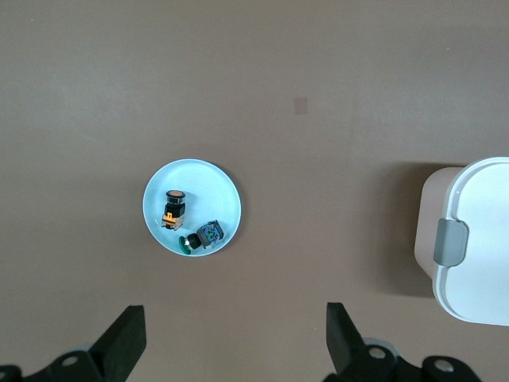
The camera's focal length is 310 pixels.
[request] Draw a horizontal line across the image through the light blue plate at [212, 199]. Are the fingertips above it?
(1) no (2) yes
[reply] (1)
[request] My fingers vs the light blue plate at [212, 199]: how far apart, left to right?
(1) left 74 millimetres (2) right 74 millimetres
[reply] (1)
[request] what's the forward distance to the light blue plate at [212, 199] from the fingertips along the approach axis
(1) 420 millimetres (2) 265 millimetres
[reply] (1)
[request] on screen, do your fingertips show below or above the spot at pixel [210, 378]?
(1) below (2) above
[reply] (2)
